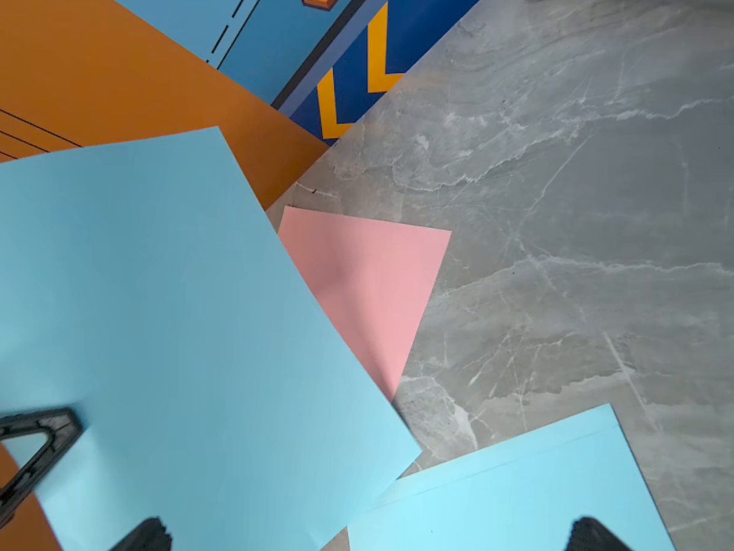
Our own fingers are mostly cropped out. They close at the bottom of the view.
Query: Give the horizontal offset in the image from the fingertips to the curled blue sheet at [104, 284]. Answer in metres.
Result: For the curled blue sheet at [104, 284]: 0.17 m left.
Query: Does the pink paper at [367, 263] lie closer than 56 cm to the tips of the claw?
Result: Yes
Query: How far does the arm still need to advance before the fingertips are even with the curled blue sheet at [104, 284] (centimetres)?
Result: Still 17 cm.
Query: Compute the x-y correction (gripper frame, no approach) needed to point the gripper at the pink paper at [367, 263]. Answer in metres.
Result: To center the pink paper at [367, 263] on the tool axis, the gripper moves 0.01 m left and 0.05 m down.
